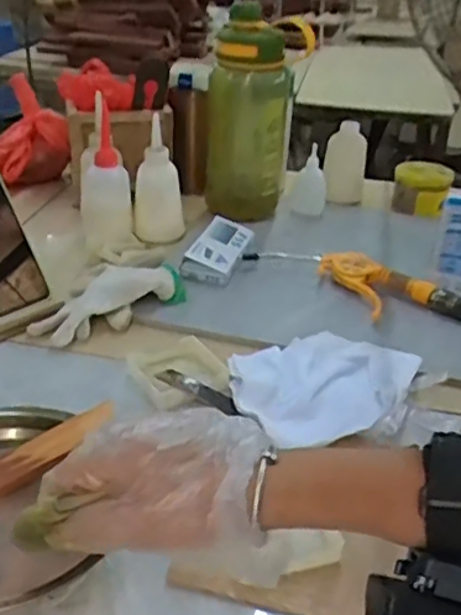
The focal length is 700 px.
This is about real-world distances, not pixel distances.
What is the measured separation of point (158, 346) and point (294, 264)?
0.751 ft

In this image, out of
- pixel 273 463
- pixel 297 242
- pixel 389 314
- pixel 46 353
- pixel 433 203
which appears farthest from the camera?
pixel 433 203

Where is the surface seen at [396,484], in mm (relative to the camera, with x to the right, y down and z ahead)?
(79, 84, 330)

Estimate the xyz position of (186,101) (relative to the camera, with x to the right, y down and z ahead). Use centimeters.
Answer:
(-6.4, -29.1, 100.0)

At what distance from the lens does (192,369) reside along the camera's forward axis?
680 millimetres

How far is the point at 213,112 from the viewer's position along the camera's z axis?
945 mm

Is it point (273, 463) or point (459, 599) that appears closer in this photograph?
point (459, 599)

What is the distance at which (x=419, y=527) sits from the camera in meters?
0.322

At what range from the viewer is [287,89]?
3.048ft

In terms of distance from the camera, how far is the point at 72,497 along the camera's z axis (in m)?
0.362

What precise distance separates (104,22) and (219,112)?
132.9 centimetres

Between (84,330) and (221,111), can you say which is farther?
(221,111)

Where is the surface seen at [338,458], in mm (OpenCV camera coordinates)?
(53, 75, 345)

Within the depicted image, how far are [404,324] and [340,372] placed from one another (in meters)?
0.151

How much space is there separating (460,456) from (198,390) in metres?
0.319

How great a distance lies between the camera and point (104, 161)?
34.82 inches

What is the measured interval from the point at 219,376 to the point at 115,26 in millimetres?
1705

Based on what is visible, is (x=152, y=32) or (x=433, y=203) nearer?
(x=433, y=203)

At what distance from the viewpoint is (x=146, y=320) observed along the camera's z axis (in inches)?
29.72

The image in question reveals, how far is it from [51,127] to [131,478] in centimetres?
86.9

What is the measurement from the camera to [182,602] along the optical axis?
0.439 m

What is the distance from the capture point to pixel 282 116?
960 mm

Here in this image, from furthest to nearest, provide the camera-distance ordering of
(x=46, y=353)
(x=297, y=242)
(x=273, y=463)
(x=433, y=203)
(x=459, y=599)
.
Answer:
(x=433, y=203), (x=297, y=242), (x=46, y=353), (x=273, y=463), (x=459, y=599)
